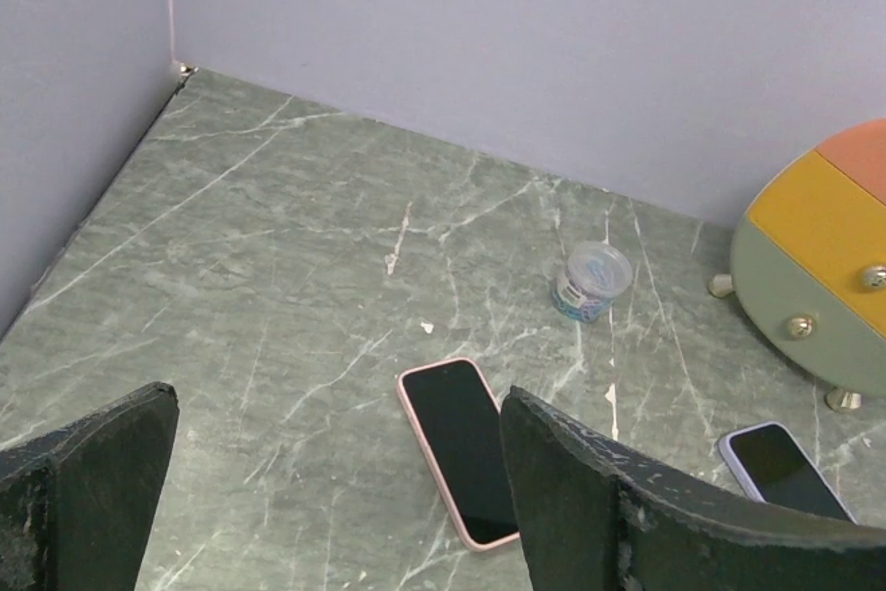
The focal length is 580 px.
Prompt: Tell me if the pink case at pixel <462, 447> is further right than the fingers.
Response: Yep

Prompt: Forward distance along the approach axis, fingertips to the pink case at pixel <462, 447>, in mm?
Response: 133

